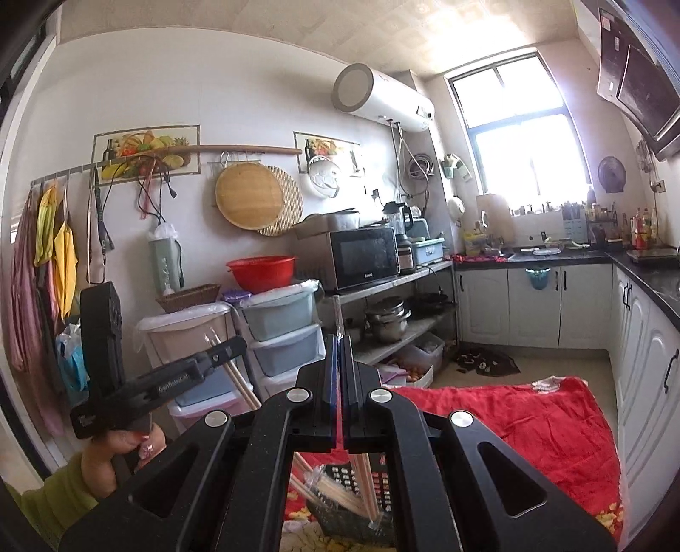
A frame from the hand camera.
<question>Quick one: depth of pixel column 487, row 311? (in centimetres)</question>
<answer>Looking through the camera, pixel column 487, row 311 is about 170 centimeters away.</answer>
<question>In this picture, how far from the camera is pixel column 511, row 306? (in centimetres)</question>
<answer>The estimated depth of pixel column 511, row 306 from the camera is 155 centimeters.</answer>
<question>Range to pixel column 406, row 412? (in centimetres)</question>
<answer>Pixel column 406, row 412 is at a depth of 7 centimeters.</answer>
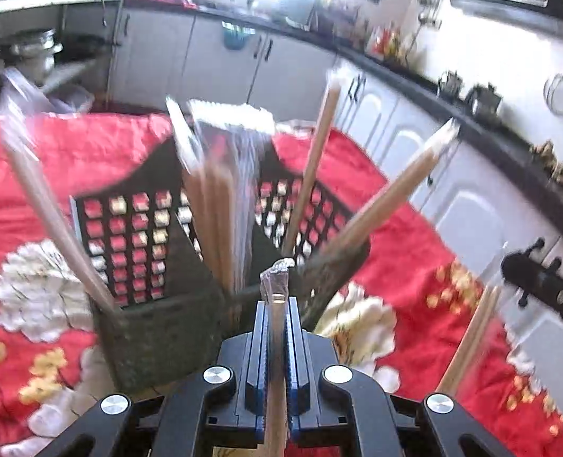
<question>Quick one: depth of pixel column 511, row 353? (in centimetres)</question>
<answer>Looking through the camera, pixel column 511, row 353 is about 33 centimeters away.</answer>
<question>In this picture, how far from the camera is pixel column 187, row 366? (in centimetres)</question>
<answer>The estimated depth of pixel column 187, row 366 from the camera is 20 centimeters.</answer>
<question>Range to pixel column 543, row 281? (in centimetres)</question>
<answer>Pixel column 543, row 281 is at a depth of 13 centimeters.</answer>
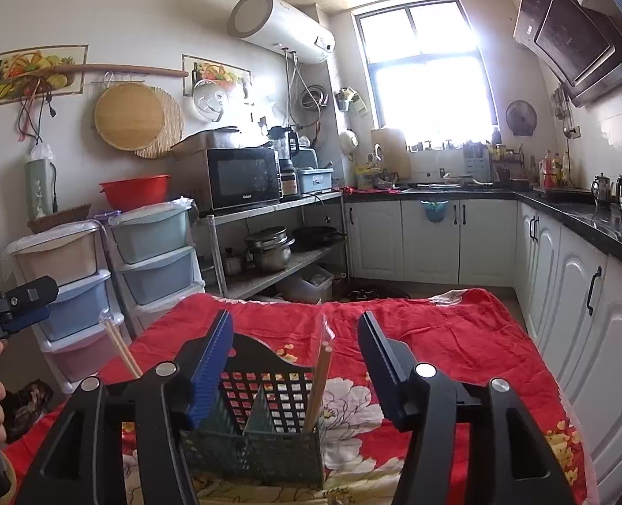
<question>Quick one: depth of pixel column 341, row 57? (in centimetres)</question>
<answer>Looking through the camera, pixel column 341, row 57 is about 214 centimeters away.</answer>
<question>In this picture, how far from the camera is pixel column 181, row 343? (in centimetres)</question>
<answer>The estimated depth of pixel column 181, row 343 from the camera is 49 centimeters.</answer>
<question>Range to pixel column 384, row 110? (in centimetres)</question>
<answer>Pixel column 384, row 110 is at a depth of 221 centimeters.</answer>
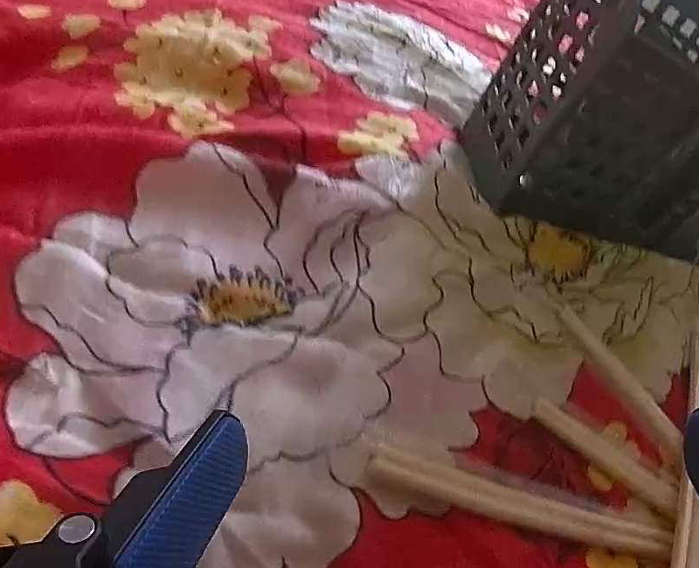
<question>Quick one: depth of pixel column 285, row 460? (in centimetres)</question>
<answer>Looking through the camera, pixel column 285, row 460 is about 13 centimeters away.</answer>
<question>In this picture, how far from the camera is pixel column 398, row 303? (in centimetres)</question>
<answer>The estimated depth of pixel column 398, row 303 from the camera is 18 centimeters.</answer>
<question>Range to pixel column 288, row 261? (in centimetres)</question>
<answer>Pixel column 288, row 261 is at a depth of 17 centimeters.</answer>
